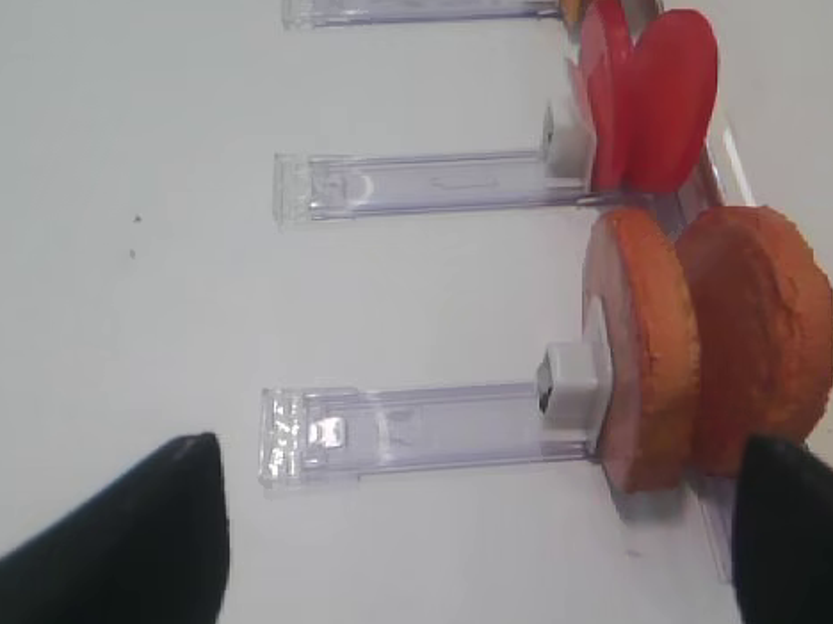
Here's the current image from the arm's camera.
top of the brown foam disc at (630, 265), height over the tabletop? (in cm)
Its top is 9.9 cm up.
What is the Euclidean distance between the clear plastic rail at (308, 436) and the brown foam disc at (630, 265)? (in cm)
Just about 14.7 cm.
